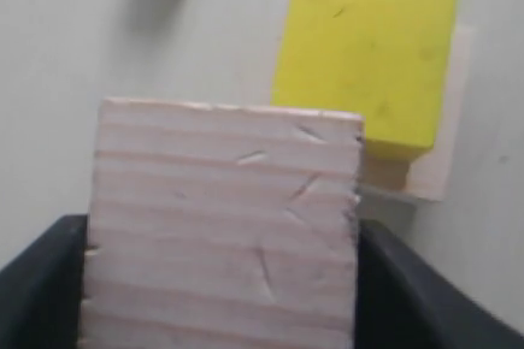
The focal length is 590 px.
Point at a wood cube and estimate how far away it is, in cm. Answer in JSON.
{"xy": [219, 262], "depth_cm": 9.9}
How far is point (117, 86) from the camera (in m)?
0.383
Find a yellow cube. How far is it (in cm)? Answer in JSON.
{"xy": [364, 48], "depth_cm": 21.7}
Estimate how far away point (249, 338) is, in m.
0.075
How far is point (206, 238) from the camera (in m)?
0.102
